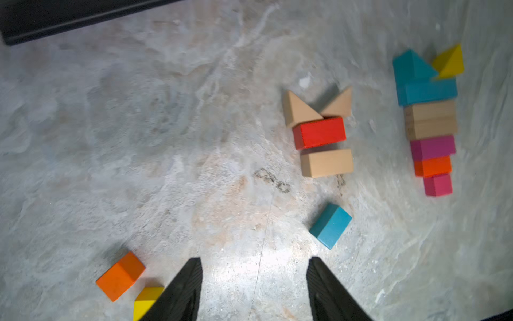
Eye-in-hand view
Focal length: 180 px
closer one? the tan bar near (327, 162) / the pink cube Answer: the tan bar
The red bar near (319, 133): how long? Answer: 0.065m
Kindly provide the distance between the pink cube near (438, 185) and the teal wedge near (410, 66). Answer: 0.168m
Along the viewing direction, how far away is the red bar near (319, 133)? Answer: 0.230m
